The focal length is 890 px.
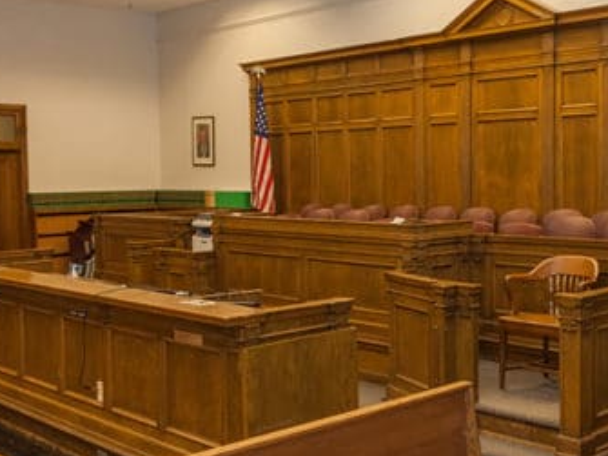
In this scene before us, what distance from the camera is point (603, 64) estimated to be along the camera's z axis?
7502 mm

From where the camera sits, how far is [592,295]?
14.1 feet

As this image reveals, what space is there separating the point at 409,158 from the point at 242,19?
327cm

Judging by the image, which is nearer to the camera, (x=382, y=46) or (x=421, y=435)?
(x=421, y=435)

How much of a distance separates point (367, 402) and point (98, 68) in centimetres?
808

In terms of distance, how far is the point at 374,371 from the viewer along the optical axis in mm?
5939

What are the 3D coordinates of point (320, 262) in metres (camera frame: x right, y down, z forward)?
(0.12, 0.25, 6.54)

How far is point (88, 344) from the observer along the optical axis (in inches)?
196

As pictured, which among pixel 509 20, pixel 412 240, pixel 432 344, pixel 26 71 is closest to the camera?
pixel 432 344

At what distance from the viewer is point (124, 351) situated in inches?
185

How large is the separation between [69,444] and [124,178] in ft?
25.3

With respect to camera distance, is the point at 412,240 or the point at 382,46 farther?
the point at 382,46

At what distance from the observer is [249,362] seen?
4.01 metres

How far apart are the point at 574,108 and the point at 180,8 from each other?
20.7ft

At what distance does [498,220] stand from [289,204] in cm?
333

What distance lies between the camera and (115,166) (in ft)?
40.5

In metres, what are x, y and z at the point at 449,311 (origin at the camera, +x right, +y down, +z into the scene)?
(0.78, 0.45, 4.73)

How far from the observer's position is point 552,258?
5441 mm

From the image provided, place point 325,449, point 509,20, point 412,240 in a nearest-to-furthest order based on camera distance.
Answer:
point 325,449 < point 412,240 < point 509,20

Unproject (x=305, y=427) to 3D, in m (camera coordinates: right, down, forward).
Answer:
(0.01, 0.57, 2.57)

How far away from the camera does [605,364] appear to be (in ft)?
14.7

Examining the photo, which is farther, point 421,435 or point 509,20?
point 509,20

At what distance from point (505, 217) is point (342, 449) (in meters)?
5.61
